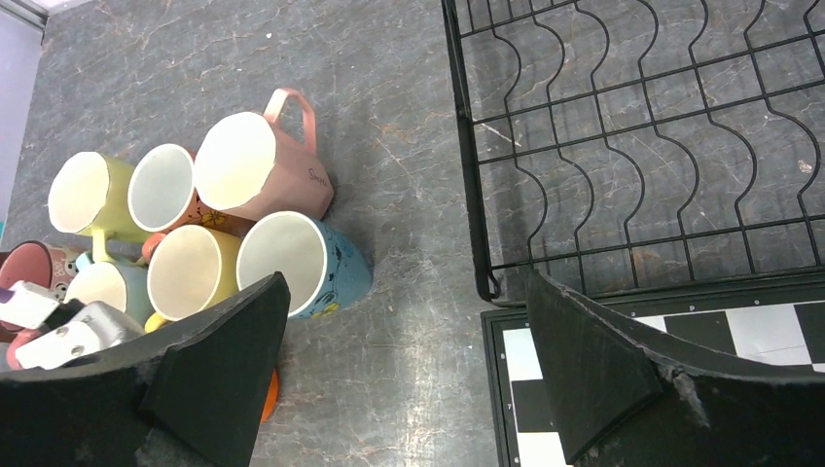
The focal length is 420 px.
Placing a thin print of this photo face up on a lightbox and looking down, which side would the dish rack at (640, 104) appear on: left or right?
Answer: Right.
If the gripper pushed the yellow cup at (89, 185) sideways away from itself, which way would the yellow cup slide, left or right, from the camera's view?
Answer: Left.
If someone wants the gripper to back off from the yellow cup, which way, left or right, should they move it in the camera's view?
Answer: Right.
